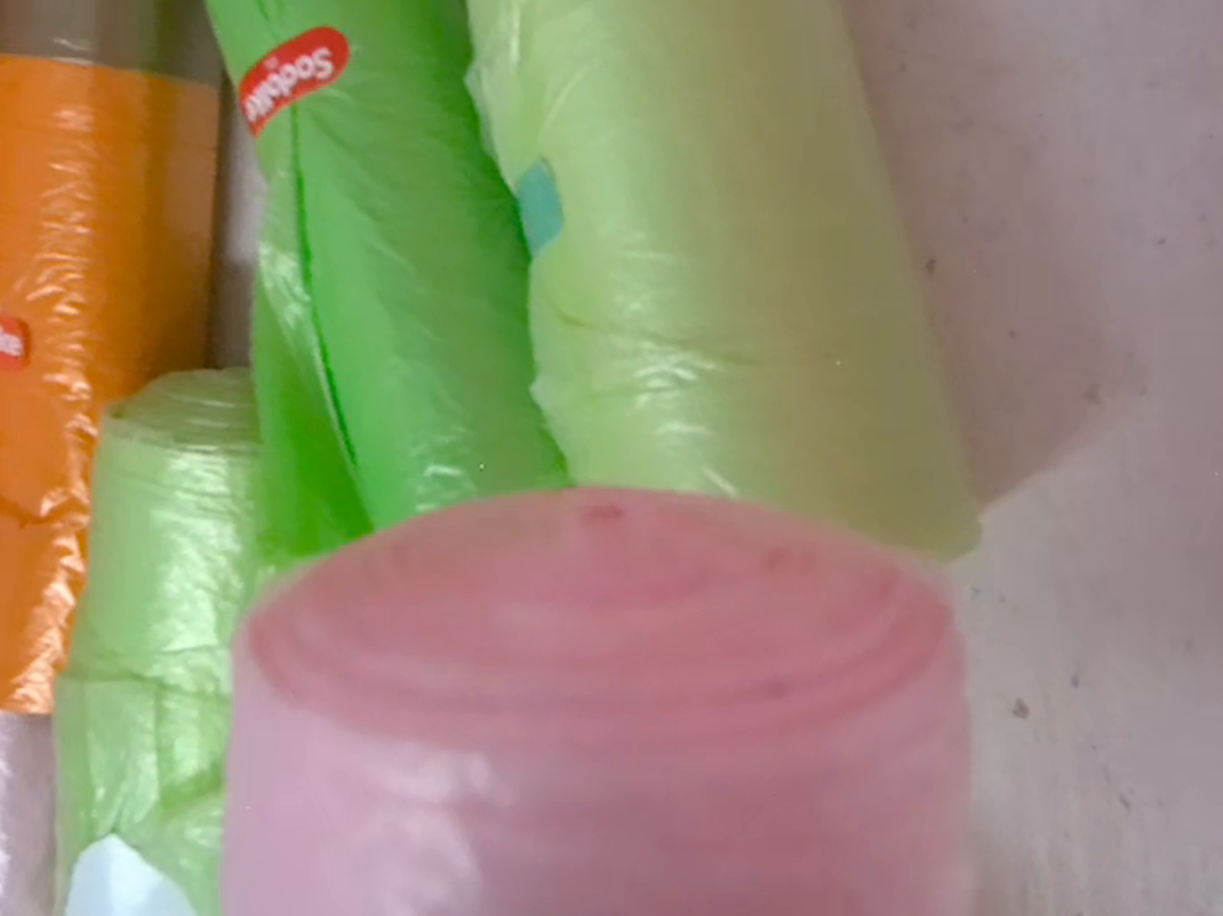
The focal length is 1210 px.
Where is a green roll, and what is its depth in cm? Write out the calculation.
Pixel: (727, 302)
Opposite edges: (483, 113), (845, 23)
Apparent span = √((845 - 483)² + (113 - 23)²) = 373 px
True span ≈ 5.1 cm
Depth = focal length × true span / apparent span = 1210 × 5.1 / 373 = 16.5 cm
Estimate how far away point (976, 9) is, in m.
0.177
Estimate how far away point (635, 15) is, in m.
0.156
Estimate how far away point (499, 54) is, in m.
0.166
